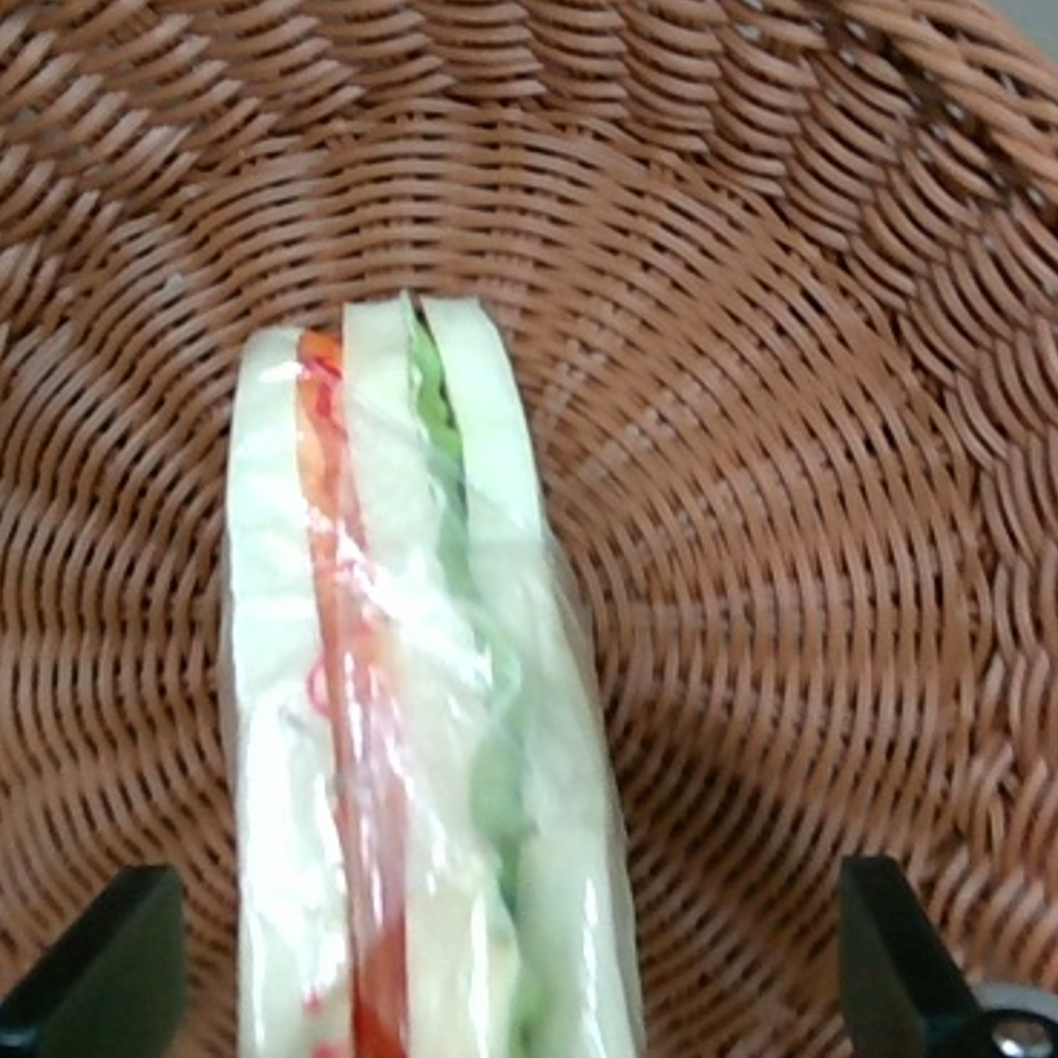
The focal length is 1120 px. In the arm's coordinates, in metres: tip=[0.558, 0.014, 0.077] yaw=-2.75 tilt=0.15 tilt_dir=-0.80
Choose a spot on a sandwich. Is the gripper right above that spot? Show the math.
Sandwich: at (415, 743)
Where the gripper would land: (503, 825)
Offset right in the picture ≈ -0.010 m
Offset up in the picture ≈ 0.015 m
Picture right, in the arm's axes = (cos(yaw), sin(yaw)) = (cos(-2.75), sin(-2.75)) = (-0.924, -0.382)
Picture up, in the arm's axes = (-sin(yaw), cos(yaw)) = (0.382, -0.924)
Move = offset right * picture right + offset up * picture up = -0.010 * (-0.924, -0.382) + 0.015 * (0.382, -0.924) = (0.015, -0.010) m
New position = tip + move = (0.558, 0.014) + (0.015, -0.010) = (0.573, 0.004) m
Distance to move = sqrt(0.015^2 + (-0.010)^2) = 0.018 m
Lined up (within 0.02 m)? 0.018 < 0.02, so yes
